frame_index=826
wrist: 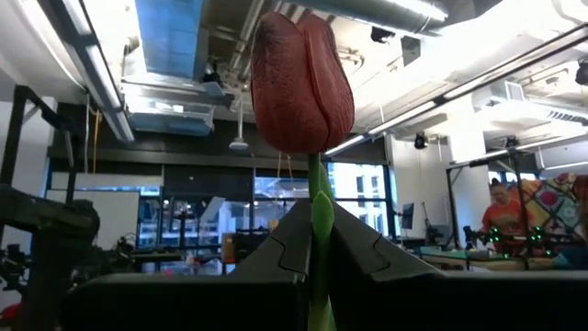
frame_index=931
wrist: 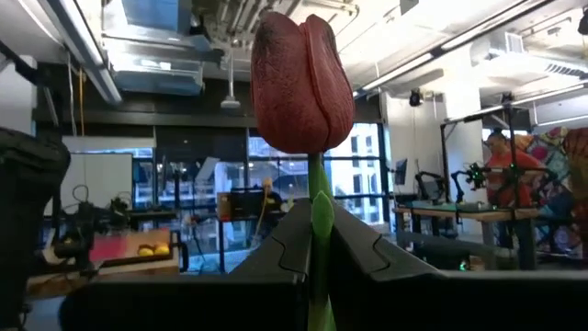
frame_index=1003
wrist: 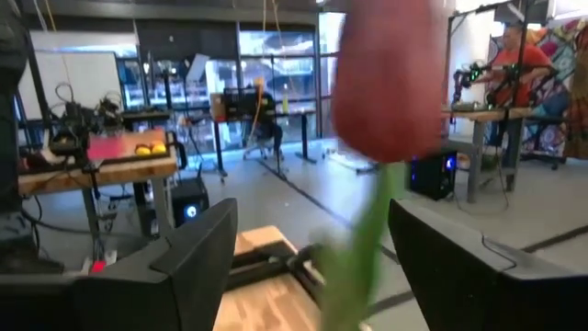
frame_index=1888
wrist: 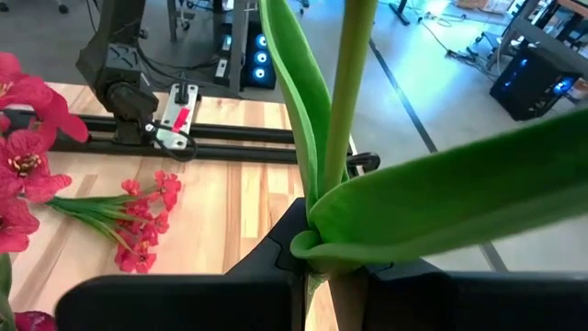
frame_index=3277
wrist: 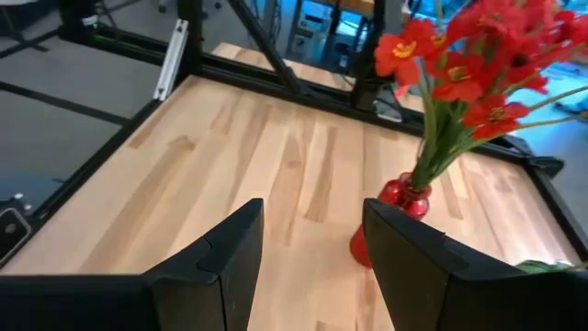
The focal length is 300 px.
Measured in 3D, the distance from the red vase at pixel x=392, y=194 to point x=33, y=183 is 1.4 feet.
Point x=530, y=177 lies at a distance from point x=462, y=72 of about 1.8 feet.
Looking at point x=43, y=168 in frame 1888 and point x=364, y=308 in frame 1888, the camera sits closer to point x=364, y=308 in frame 1888.
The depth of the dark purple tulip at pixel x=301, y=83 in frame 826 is 0.3 feet.
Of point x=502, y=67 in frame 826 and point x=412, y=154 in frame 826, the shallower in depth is point x=502, y=67 in frame 826.
